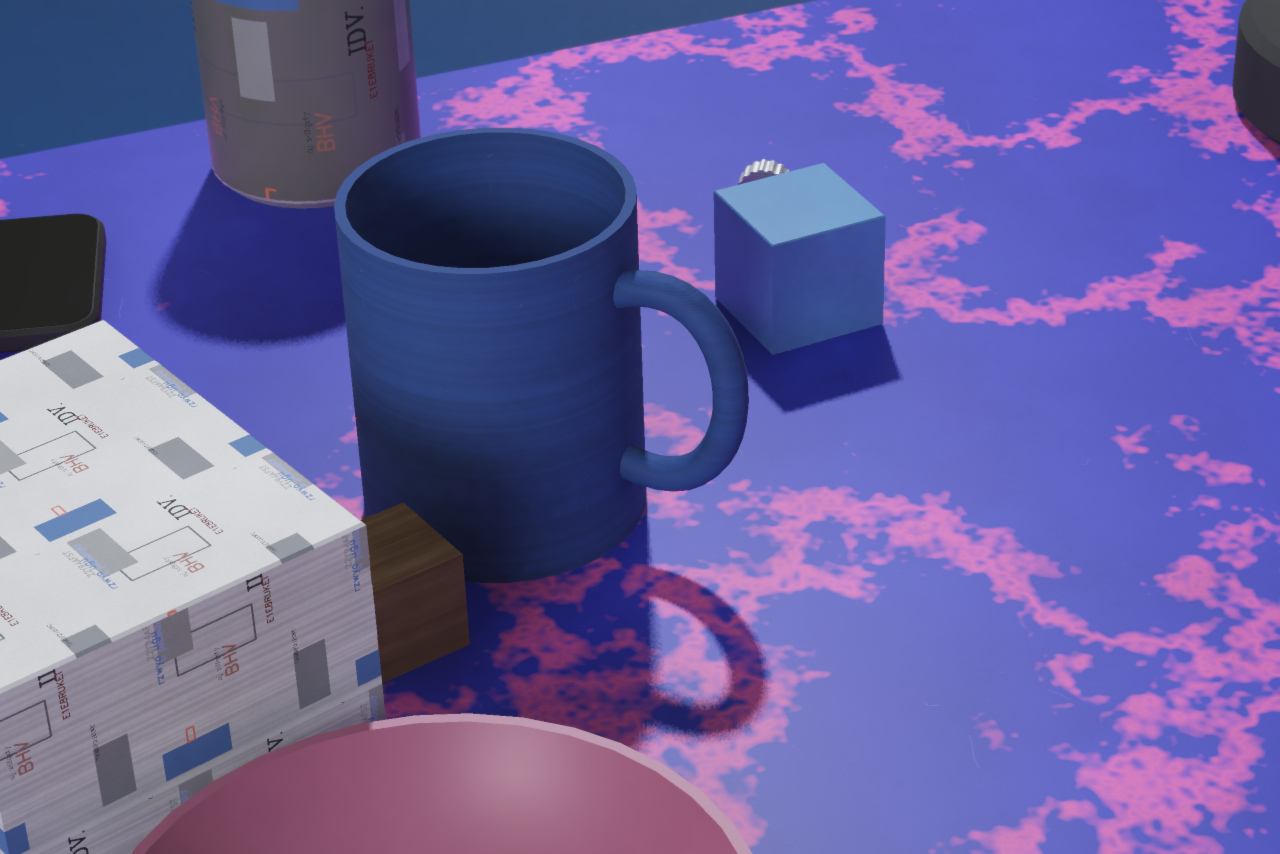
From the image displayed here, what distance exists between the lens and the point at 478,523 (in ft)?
2.528

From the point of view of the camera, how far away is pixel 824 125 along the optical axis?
3.298 feet

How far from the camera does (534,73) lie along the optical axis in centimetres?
104.7

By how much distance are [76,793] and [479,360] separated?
165mm

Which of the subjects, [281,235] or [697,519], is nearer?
[697,519]

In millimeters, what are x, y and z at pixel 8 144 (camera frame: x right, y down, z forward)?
(-612, -274, 2717)

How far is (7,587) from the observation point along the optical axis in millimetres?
650

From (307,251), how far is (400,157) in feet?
0.529

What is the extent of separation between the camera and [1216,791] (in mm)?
700

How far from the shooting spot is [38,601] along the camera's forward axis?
645 mm

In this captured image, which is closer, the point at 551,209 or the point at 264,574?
the point at 264,574

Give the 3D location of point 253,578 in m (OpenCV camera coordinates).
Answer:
(-0.090, 0.035, 0.652)

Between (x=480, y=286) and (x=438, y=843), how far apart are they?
0.486ft

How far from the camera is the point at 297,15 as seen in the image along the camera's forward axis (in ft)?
3.020

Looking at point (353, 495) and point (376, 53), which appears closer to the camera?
point (353, 495)

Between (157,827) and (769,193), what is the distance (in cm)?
32.7

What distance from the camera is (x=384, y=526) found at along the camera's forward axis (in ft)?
2.473
